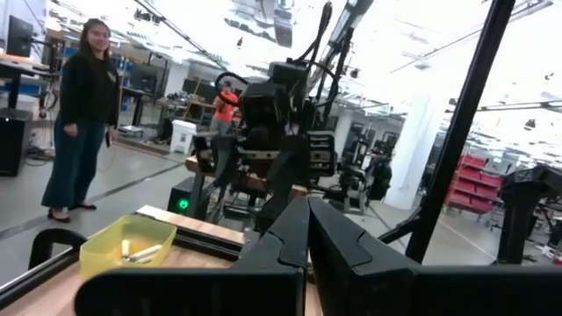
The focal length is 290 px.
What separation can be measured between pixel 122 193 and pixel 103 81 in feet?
4.62

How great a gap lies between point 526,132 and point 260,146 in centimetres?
568.5

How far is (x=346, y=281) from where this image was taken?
62 mm

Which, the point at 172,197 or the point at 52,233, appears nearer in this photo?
the point at 52,233

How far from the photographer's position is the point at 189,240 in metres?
0.74

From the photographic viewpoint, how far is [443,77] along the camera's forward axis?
187.26 inches

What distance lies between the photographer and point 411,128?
4880 millimetres

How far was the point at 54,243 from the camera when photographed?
1.882ft

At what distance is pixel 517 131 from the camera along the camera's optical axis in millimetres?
4541

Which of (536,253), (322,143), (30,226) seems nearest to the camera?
(322,143)

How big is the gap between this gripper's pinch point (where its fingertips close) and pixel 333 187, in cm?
206.1

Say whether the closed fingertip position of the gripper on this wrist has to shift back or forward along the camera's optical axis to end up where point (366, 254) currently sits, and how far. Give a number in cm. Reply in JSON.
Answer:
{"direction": "back", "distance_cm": 4.8}

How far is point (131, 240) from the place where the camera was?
0.68 meters

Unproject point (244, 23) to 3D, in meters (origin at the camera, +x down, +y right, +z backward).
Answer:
(-2.469, -0.688, -5.099)

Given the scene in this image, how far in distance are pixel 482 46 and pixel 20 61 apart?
457.9 cm

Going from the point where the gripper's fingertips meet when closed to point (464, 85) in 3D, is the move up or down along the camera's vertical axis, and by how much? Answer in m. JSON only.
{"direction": "up", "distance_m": 0.193}

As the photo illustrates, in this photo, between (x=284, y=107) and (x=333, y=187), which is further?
(x=333, y=187)

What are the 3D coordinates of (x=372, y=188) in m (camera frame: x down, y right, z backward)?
(0.301, 0.969, -3.064)

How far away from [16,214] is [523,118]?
252.46 inches

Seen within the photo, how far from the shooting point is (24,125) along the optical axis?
9.096 feet

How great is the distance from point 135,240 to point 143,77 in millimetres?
5390

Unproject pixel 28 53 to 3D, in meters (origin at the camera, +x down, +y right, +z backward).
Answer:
(-1.301, -3.083, -3.415)

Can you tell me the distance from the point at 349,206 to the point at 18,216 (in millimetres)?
2909

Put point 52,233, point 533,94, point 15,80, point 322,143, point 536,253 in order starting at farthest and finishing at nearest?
point 536,253, point 533,94, point 15,80, point 52,233, point 322,143

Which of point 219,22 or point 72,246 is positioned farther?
point 219,22

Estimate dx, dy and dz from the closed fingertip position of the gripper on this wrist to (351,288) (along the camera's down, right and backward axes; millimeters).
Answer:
(8, 4, 50)

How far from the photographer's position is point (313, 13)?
4432mm
